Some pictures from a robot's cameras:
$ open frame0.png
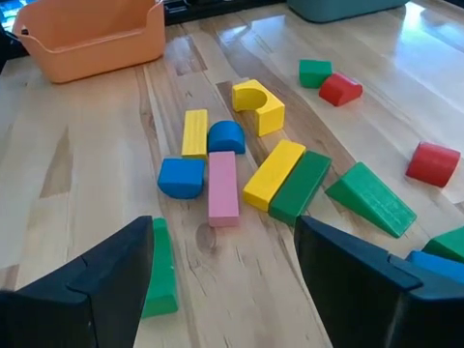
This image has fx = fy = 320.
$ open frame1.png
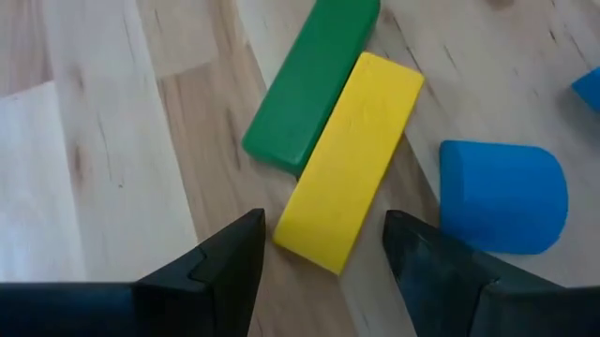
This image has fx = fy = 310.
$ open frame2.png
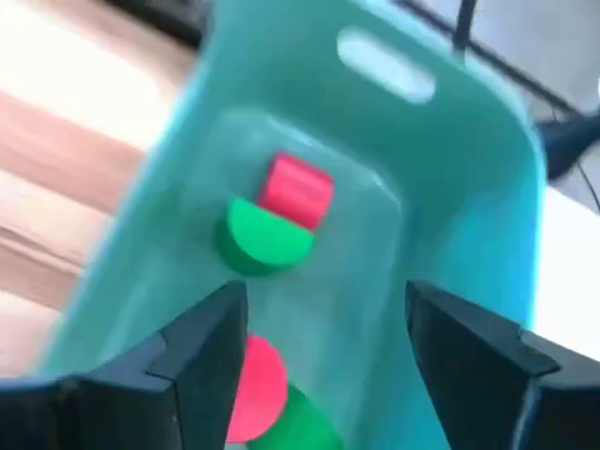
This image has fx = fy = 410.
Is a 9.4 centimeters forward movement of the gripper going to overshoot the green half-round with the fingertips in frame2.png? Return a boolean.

True

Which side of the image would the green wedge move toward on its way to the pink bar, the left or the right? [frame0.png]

Left

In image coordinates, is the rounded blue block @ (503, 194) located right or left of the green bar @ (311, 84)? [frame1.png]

Right

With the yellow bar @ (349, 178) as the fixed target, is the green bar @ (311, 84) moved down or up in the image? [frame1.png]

Down

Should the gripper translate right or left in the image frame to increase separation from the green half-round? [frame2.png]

Right

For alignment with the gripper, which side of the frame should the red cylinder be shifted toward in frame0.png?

Left

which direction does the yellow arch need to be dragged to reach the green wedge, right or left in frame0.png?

Right

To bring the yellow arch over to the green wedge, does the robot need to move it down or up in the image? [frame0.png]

Down

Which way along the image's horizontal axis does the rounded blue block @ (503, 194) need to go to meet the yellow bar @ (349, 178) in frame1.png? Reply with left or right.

Left

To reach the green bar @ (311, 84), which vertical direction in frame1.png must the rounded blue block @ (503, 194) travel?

Up

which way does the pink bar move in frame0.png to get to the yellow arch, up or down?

Up

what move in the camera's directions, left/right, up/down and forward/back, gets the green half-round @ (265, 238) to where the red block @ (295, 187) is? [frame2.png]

Right by 1.3 centimeters, up by 2.3 centimeters, forward by 1.4 centimeters

